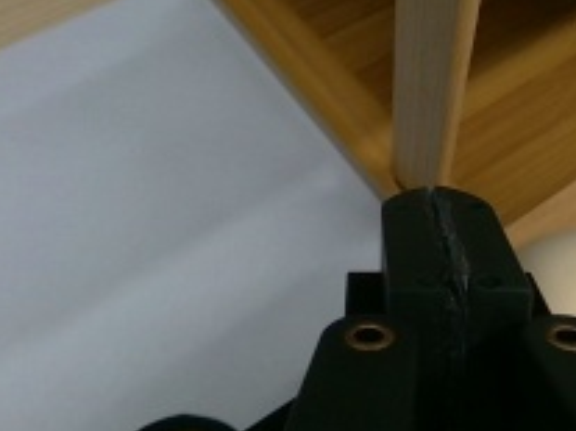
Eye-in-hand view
depth reading for the rack post @ 441,18:
119 millimeters.
the surface at 51,68 range from camera:
248 millimeters.
the surface at 165,240 camera distance:
203 millimeters.
the surface at 371,34 camera depth:
229 millimeters.
